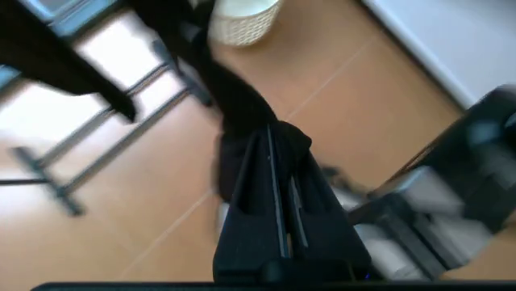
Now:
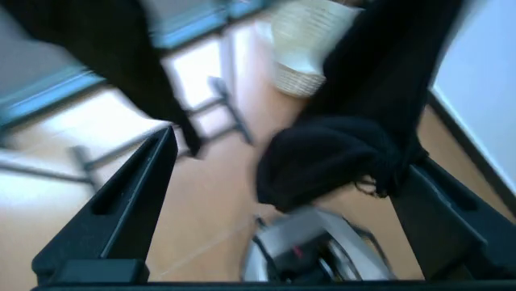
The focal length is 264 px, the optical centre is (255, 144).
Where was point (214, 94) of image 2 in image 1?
[155, 61]
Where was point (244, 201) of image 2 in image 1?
[211, 164]
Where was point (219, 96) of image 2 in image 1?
[163, 61]
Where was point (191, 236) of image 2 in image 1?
[165, 210]
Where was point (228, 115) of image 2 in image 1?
[176, 80]
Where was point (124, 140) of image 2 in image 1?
[70, 129]
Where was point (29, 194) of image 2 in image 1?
out of view
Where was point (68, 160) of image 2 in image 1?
[13, 161]
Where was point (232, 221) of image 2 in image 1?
[203, 186]
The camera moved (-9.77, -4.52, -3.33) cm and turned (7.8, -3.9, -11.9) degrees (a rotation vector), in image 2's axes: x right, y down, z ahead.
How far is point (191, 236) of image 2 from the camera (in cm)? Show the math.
Match in image 1: (165, 210)
Lens distortion: small
Corrected for the turn = (165, 210) rotated by (-7.8, 3.9, 11.9) degrees = (166, 229)
Shift in x = 166 - 191 = -25 px
Pixels from centre = 166 - 255 = -89 px
Depth = (focal length · move right - pixels from centre · move ahead) / shift = (264 · (-9.77) - (-89) · (-3.33)) / (-25) = (-2579.28 - 296.37) / (-25) = -2875.65 / (-25) = 115.0 cm
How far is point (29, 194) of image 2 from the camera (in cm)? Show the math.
Match in image 1: out of view, so can't triangulate
Depth ≈ 112.5 cm
